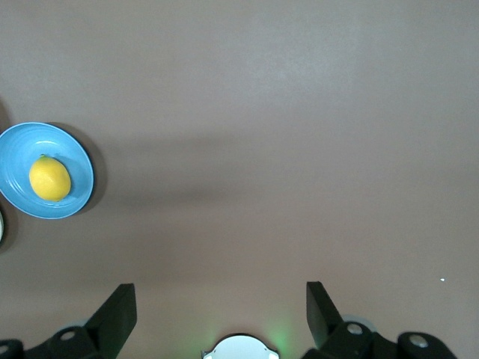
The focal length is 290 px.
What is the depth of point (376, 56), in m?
0.531
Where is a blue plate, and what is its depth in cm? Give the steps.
Pixel: (28, 140)
Endpoints: (46, 123), (46, 218)
Apparent size = 218 - 123 = 95 px
Real size ≈ 19.7 cm
Depth = focal length · real size / apparent size = 290 · 19.7 / 95 = 60.1 cm
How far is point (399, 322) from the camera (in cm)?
69.7
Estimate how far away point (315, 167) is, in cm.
59.0
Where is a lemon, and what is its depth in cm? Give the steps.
Pixel: (49, 176)
Endpoints: (36, 194), (63, 165)
Apparent size = √((63 - 36)² + (194 - 165)²) = 40 px
Real size ≈ 7.1 cm
Depth = focal length · real size / apparent size = 290 · 7.1 / 40 = 51.5 cm
